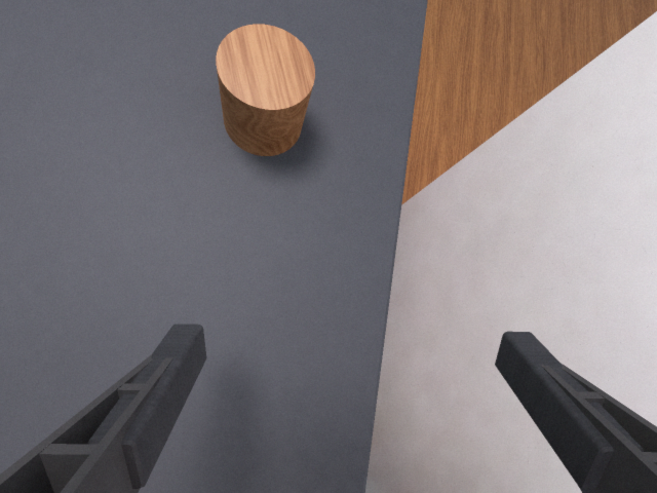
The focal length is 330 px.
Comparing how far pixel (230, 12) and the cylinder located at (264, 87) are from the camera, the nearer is the cylinder located at (264, 87).
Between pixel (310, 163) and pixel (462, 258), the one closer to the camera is pixel (310, 163).
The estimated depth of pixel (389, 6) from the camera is 19.2 cm.
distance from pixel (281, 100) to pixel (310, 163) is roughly 4.1 cm
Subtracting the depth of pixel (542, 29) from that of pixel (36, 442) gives -115.6 cm.
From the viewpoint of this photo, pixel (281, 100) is 12.3 cm away.
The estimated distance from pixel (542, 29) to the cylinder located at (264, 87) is 161.5 cm.
